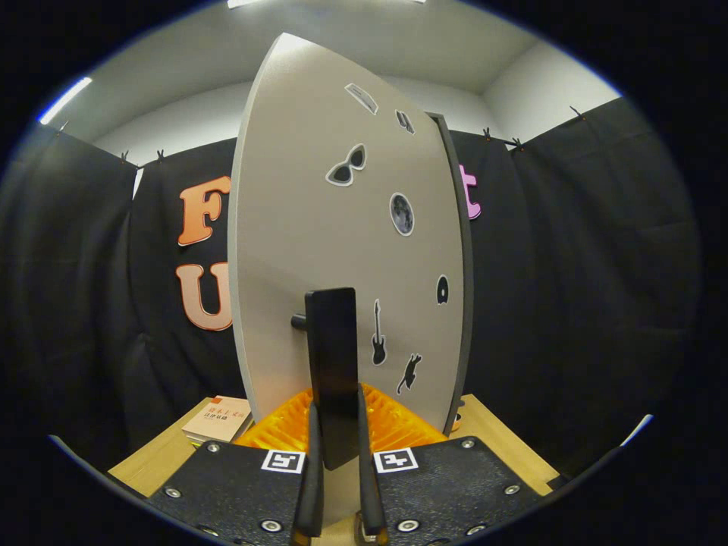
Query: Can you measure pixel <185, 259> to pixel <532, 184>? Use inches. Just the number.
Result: 61.0
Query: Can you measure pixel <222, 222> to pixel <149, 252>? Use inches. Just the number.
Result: 15.6
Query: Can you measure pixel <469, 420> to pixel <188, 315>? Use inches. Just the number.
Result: 43.8
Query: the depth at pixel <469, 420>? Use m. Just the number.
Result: 0.616
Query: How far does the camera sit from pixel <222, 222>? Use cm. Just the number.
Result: 81.7
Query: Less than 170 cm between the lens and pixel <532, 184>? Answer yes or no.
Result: Yes
